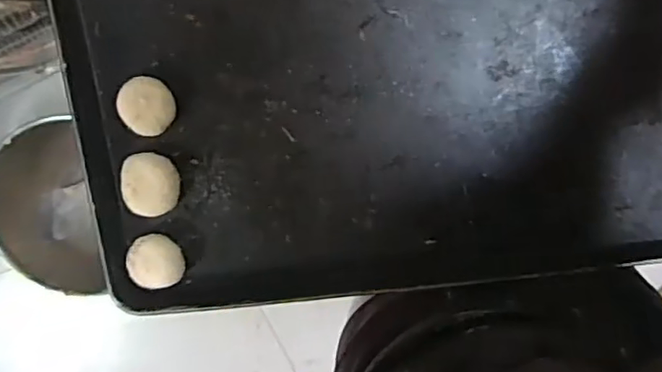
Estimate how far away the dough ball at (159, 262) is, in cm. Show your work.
Edges: (125, 262), (186, 262)
Real size ≈ 6.2 cm
Size in the image = 186 − 125 = 61 px
Focal length ≈ 570 px
Distance from the camera = focal length × real size / size in the image = 570 × 6.2 / 61 = 57.9 cm
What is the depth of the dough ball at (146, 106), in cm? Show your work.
Edges: (146, 76), (146, 137)
Real size ≈ 6.1 cm
Size in the image = 137 − 76 = 61 px
Distance from the camera = focal length × real size / size in the image = 570 × 6.1 / 61 = 57.0 cm
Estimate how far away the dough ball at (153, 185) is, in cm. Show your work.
Edges: (150, 152), (150, 218)
Real size ≈ 6.7 cm
Size in the image = 218 − 152 = 66 px
Distance from the camera = focal length × real size / size in the image = 570 × 6.7 / 66 = 57.9 cm
